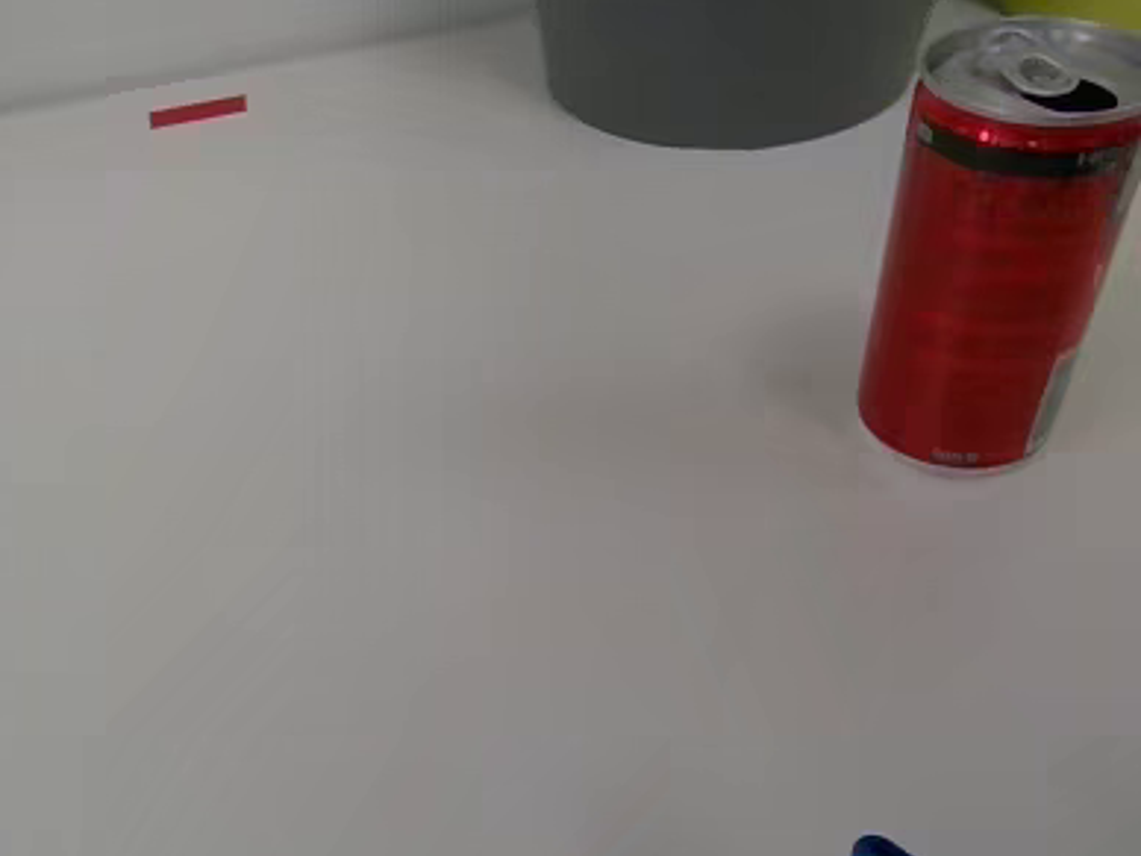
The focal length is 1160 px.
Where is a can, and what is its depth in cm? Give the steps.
Pixel: (995, 257)
Edges: (963, 468), (1048, 17)
Size in pixels = √((1048 − 963)² + (468 − 17)²) = 459 px
True size ≈ 11.0 cm
Depth = focal length × true size / size in pixels = 1160 × 11.0 / 459 = 27.8 cm
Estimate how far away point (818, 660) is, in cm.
26.3
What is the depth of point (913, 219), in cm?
27.6
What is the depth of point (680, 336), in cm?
36.7
